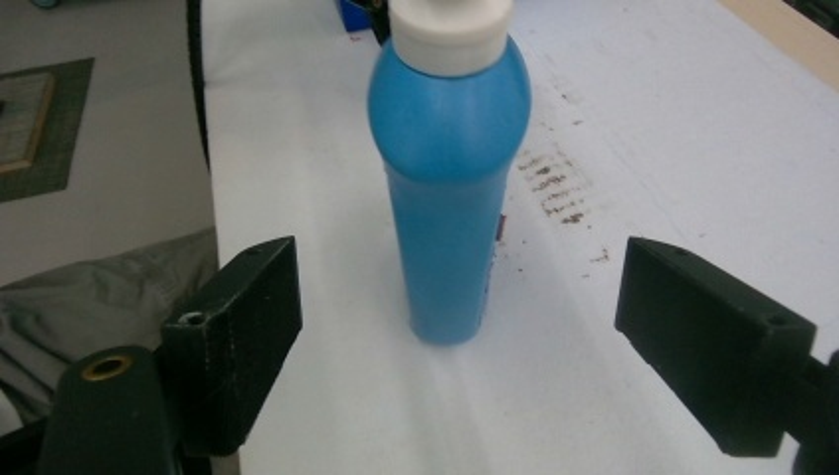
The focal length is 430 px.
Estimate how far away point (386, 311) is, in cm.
26.7
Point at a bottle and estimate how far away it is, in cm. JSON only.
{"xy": [450, 84], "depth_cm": 11.8}
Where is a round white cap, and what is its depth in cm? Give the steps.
Location: (446, 32)
Opposite edges: (392, 38), (505, 38)
Apparent span = 505 - 392 = 113 px
Actual span ~ 3.0 cm
Depth = focal length * actual span / apparent span = 430 * 3.0 / 113 = 11.4 cm
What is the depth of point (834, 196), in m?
0.297
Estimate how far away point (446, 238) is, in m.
0.153
